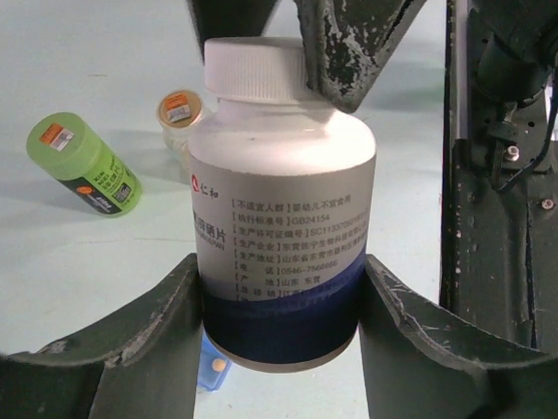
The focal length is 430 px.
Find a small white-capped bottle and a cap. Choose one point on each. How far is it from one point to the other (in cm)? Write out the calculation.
Small white-capped bottle: at (284, 151), depth ≈ 9.5 cm
Cap: at (254, 64), depth ≈ 9.1 cm
Offset in the image plane ≈ 1.9 cm
Depth offset = 9.5 − 9.1 = 0.4 cm
Straight-line distance = √(offset in the image plane² + depth offset²) = √(1.9² + 0.4²) = 1.9 cm
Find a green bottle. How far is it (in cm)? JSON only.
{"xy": [65, 148], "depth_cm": 32.9}
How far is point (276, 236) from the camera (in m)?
0.10
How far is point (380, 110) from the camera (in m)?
0.44
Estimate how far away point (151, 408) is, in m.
0.08
